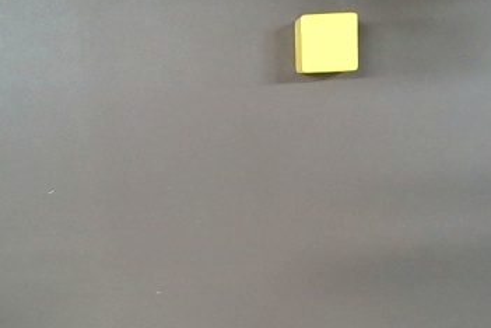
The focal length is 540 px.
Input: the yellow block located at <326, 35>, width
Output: approximately 0.053 meters
